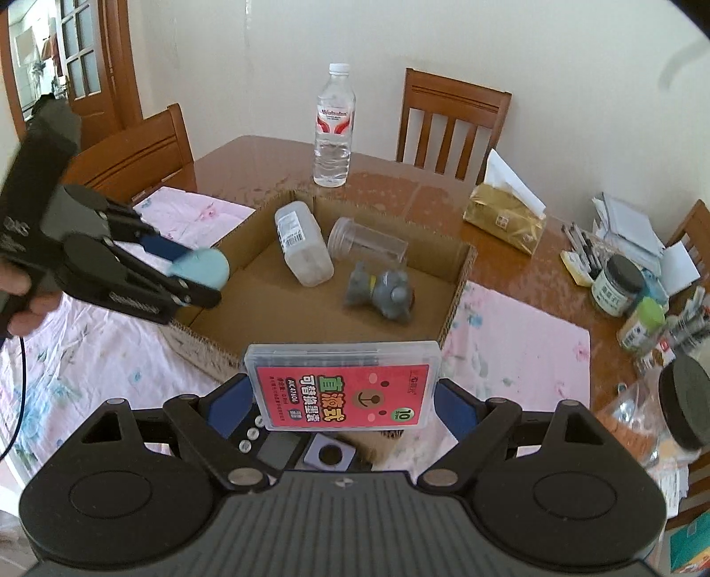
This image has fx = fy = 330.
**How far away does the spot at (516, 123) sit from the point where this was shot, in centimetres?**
95.0 centimetres

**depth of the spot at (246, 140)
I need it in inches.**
27.8 inches

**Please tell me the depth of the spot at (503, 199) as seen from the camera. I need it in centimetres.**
46.1 centimetres

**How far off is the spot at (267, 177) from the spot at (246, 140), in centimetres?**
22.5 centimetres

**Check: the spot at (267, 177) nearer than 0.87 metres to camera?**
yep

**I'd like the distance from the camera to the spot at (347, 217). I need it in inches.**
15.2 inches

